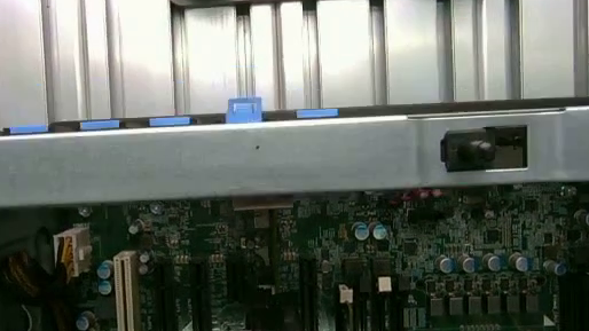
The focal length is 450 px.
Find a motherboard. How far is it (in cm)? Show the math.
Pixel: (452, 273)
Edges: (77, 301), (558, 292)
Span in the image = √((558 - 77)² + (301 - 292)²) = 481 px
True span ≈ 27.2 cm
Distance = focal length × true span / span in the image = 450 × 27.2 / 481 = 25.4 cm
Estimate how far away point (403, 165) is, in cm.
10.3
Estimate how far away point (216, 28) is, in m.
0.271
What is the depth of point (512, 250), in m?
0.248
